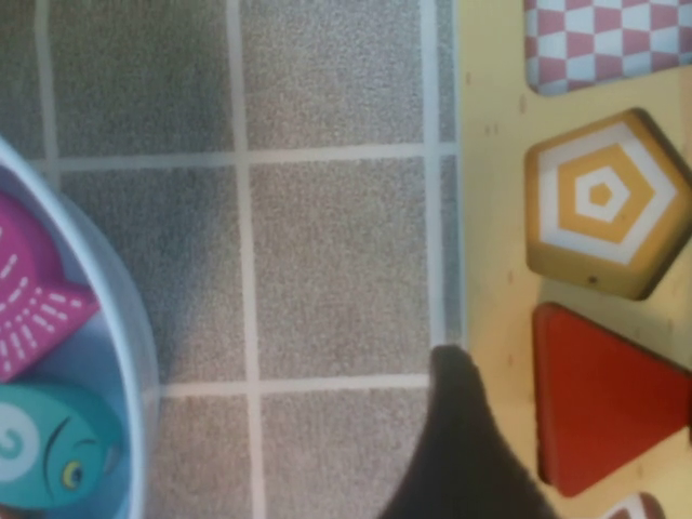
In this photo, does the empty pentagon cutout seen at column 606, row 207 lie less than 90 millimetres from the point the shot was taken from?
No.
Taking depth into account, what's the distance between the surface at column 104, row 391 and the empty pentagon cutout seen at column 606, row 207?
About 110 millimetres apart.
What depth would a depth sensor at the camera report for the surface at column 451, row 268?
Roughly 138 millimetres from the viewpoint.
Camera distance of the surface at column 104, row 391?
136 millimetres, roughly.
